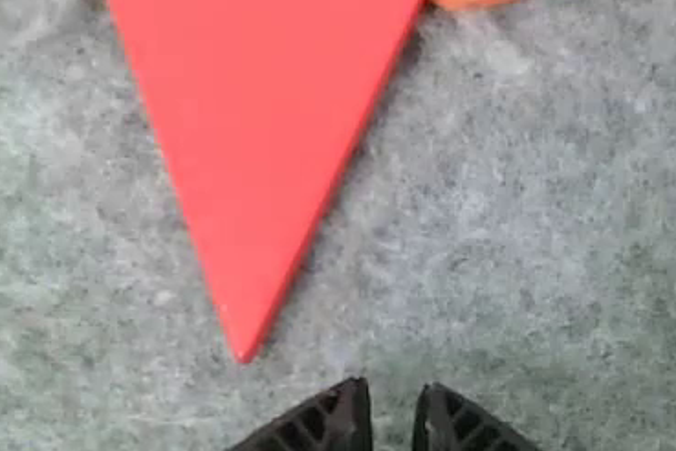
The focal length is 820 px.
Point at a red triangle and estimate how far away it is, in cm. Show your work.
Pixel: (264, 26)
Edges: (151, 118), (410, 26)
Apparent span = sqrt((410 - 151)**2 + (118 - 26)**2) = 275 px
Real span ~ 4.4 cm
Depth = focal length * real span / apparent span = 820 * 4.4 / 275 = 13.1 cm
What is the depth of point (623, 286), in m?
0.144
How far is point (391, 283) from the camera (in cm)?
14.0
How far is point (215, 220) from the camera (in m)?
0.129
